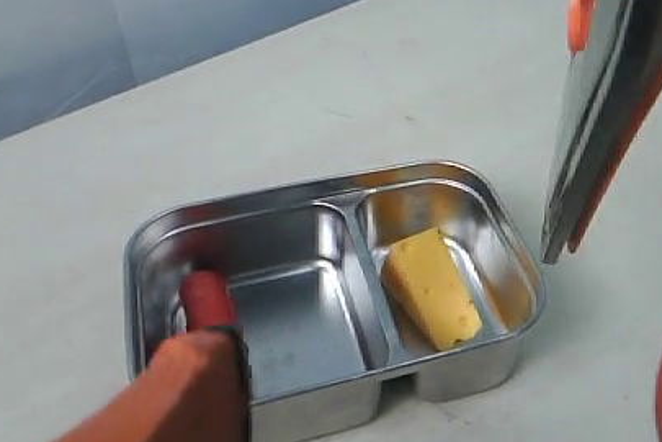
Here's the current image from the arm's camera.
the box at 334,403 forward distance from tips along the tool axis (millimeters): 236
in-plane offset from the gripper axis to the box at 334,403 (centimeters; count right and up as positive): -5.8, -17.8
